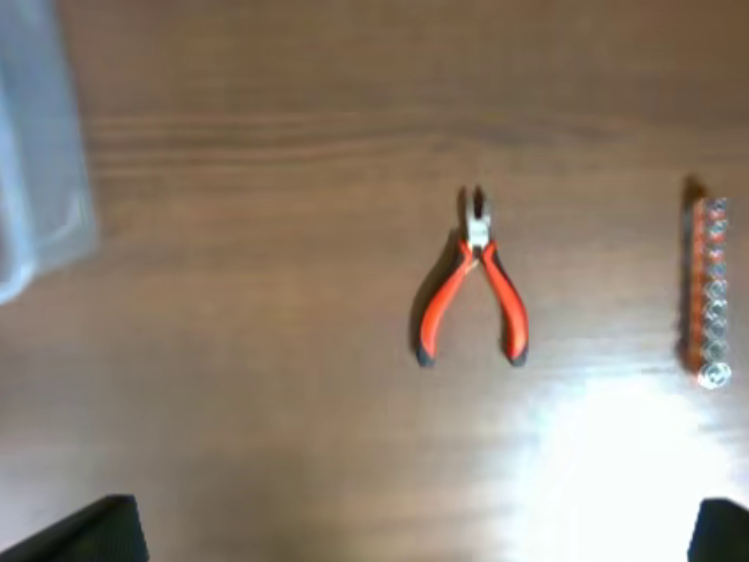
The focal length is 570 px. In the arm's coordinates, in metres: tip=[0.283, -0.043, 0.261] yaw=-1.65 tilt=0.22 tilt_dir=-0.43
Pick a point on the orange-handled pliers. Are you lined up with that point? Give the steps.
Orange-handled pliers: at (476, 245)
Going straight down, the gripper lands at: (381, 274)
Gap right in the image ≈ 0.059 m
Gap up in the image ≈ 0.019 m
Image right, in the arm's axes = (cos(yaw), sin(yaw)) = (cos(-1.65), sin(-1.65)) = (-0.079, -0.997)
Image up, in the arm's axes = (-sin(yaw), cos(yaw)) = (0.997, -0.079)
Move = gap right * image right + gap up * image up = 0.059 * (-0.079, -0.997) + 0.019 * (0.997, -0.079) = (0.014, -0.060) m
Target = tip + move = (0.283, -0.043) + (0.014, -0.060) = (0.297, -0.103) m
Length of the move = sqrt(0.014^2 + (-0.060)^2) = 0.062 m
Lined up (within 0.02 m)? 0.062 >= 0.02, so no
